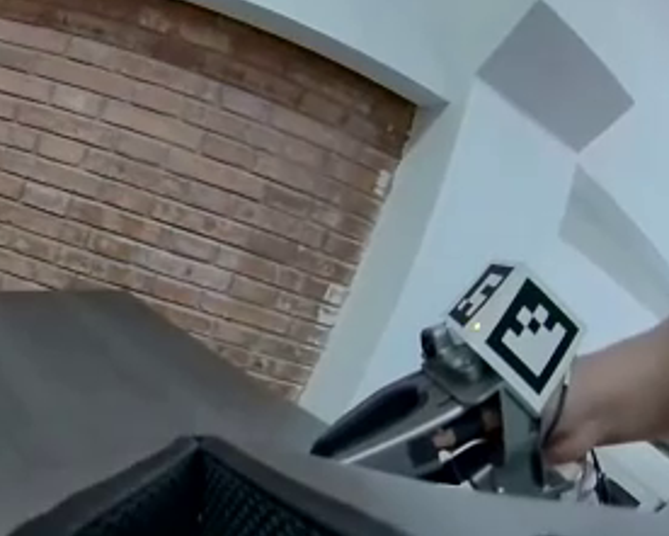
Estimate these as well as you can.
Is the spot at pixel <418, 311> nearer to the camera than the spot at pixel <90, 170>, or the other way round?
the spot at pixel <90, 170>
Estimate the distance that separates the spot at pixel <219, 360> and the spot at pixel <418, 311>.
roughly 44.2 centimeters
Estimate the distance from the camera to the spot at pixel <44, 151>.
roughly 59.9 centimeters
I need to know which is nearer the camera, the spot at pixel <350, 289> or the spot at pixel <393, 304>.
the spot at pixel <393, 304>
Checking: how far is the spot at pixel <292, 352> from the spot at pixel <350, 289>?
roughly 22.4 centimeters
Let me know the depth of the spot at pixel <292, 352>.
roughly 96.6 centimeters
Distance of the spot at pixel <219, 360> from the lens?
roughly 62.8 centimeters
How far do you reckon the spot at pixel <90, 170> is from the spot at pixel <393, 304>?
roughly 72.9 centimeters
